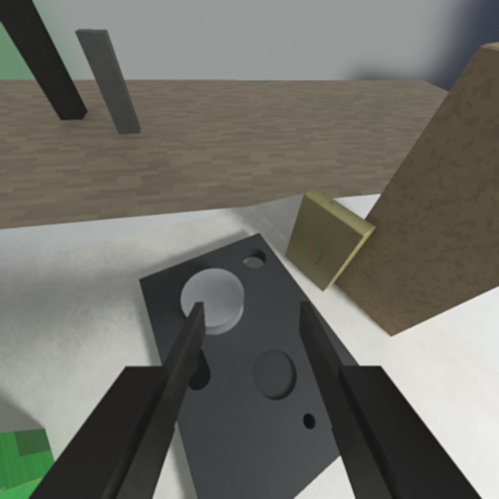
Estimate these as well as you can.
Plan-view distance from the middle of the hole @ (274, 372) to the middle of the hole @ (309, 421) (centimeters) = 3.7
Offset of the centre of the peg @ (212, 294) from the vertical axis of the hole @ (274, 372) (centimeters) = 7.5
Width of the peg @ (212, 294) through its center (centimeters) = 5.2
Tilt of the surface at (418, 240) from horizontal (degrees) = 90
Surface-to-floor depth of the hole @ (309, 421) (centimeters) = 0.8
